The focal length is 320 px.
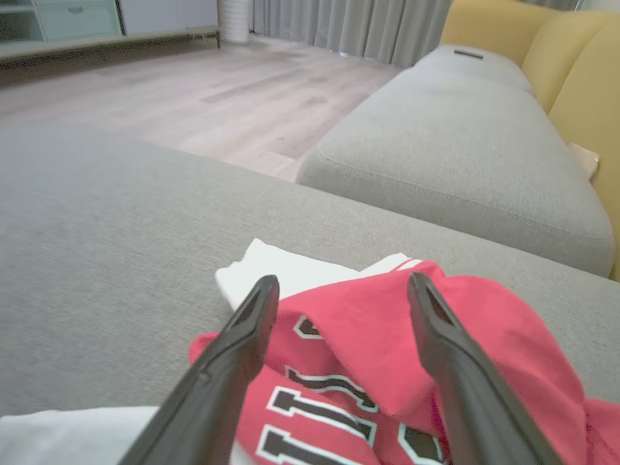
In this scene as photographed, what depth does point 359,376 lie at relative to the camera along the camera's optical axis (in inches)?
5.28

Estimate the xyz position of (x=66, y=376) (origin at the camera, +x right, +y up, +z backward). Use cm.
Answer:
(-13.7, -8.1, -18.1)

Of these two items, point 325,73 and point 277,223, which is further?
point 325,73

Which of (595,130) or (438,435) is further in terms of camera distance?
(595,130)

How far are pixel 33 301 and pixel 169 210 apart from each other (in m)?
0.128

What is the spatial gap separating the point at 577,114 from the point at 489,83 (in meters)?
0.322

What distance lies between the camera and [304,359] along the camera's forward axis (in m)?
0.159

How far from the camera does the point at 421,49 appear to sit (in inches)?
124.77

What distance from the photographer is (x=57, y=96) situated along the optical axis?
1.619m

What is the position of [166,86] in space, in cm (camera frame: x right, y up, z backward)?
(-79.0, 80.2, -188.3)

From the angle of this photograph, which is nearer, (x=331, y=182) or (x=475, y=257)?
(x=475, y=257)

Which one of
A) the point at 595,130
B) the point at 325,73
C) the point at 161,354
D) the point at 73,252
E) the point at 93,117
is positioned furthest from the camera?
the point at 325,73

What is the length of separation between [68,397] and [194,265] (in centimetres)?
11.2

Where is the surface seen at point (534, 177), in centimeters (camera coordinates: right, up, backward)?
(39.6, 9.8, -53.4)

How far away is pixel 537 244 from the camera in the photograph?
46.6cm

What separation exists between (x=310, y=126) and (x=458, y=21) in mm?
1597

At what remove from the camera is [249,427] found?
0.415 ft

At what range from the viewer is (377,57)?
3.373 metres

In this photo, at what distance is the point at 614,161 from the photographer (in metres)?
0.607

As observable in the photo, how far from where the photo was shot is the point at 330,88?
7.366 ft

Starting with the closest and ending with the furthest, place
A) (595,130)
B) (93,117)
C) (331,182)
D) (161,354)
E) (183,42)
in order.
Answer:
(161,354), (331,182), (595,130), (93,117), (183,42)

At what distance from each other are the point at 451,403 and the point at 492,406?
0.011m

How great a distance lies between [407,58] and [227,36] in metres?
1.752
